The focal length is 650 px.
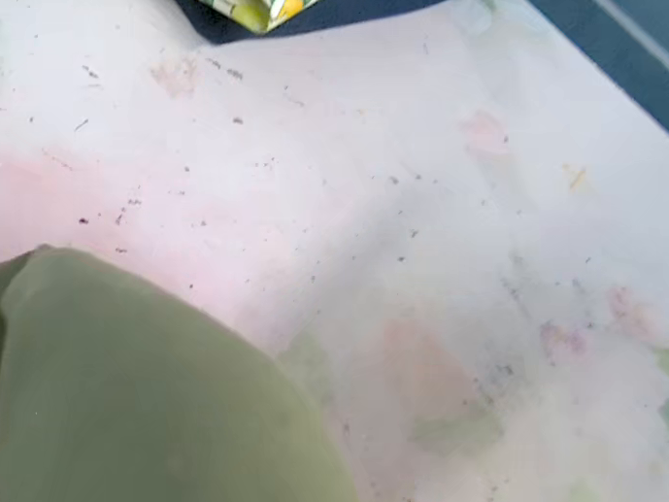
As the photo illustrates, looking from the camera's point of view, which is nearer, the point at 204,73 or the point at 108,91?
the point at 108,91

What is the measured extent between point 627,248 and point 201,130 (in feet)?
0.86

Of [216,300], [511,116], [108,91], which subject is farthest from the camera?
[511,116]

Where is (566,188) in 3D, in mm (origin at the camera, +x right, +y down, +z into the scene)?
(129, -32, 432)

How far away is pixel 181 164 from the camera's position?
29.7cm

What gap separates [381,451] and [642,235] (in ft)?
0.81

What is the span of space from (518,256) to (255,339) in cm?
16.8

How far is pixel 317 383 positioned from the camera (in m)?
0.27

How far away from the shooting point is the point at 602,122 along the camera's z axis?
492mm

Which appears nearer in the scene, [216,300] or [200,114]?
[216,300]

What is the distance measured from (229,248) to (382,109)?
0.467ft

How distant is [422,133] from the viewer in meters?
0.39

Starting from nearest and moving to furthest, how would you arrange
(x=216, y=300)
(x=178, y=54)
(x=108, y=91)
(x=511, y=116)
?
1. (x=216, y=300)
2. (x=108, y=91)
3. (x=178, y=54)
4. (x=511, y=116)

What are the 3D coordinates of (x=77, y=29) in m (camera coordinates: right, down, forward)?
(-0.127, -0.101, 0.308)

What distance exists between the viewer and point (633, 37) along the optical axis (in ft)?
1.94

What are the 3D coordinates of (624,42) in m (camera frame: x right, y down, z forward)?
(0.215, -0.149, 0.596)

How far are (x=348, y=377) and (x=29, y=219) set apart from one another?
0.480ft

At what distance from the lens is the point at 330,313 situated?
296 millimetres

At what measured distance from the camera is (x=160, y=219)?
275 millimetres

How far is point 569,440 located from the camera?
1.076ft

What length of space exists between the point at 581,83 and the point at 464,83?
0.358ft

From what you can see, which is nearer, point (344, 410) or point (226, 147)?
point (344, 410)

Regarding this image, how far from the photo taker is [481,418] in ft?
1.01
